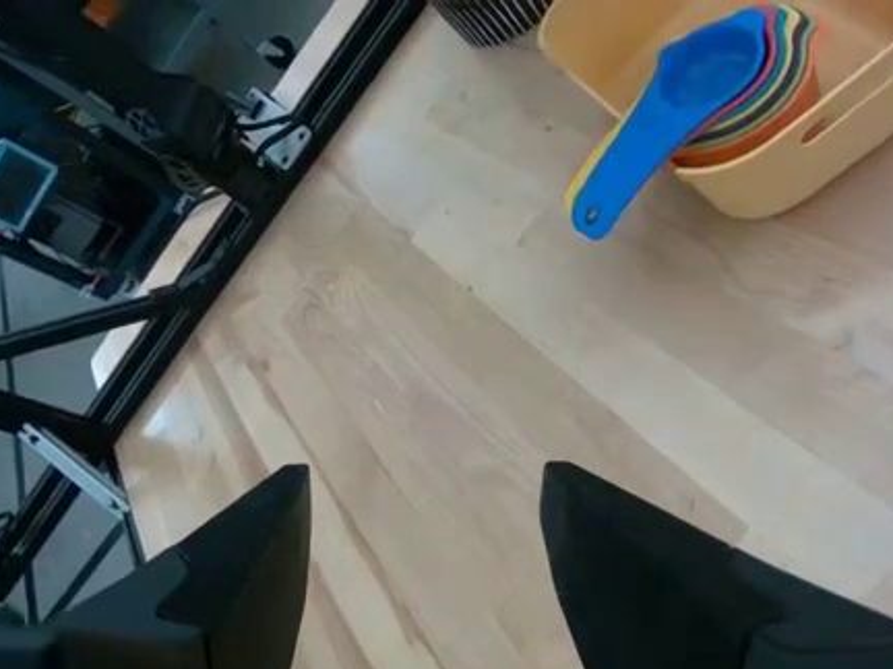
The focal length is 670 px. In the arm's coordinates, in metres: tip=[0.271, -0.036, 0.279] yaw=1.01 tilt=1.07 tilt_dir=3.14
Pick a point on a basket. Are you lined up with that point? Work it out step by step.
Basket: pixel (836, 133)
Going straight down, the gripper lands at: (828, 637)
Gap right in the image ≈ 0.074 m
Gap up in the image ≈ 0.217 m
Image right, in the arm's axes = (cos(yaw), sin(yaw)) = (cos(1.01), sin(1.01)) = (0.532, 0.847)
Image up, in the arm's axes = (-sin(yaw), cos(yaw)) = (-0.847, 0.532)
Move = gap right × image right + gap up × image up = 0.074 × (0.532, 0.847) + 0.217 × (-0.847, 0.532) = (-0.144, 0.178) m
Goal = tip + move = (0.271, -0.036) + (-0.144, 0.178) = (0.127, 0.142) m
Distance to move = √((-0.144)² + 0.178²) = 0.229 m
Lined up (within 0.02 m)? 0.229 ≥ 0.02, so no
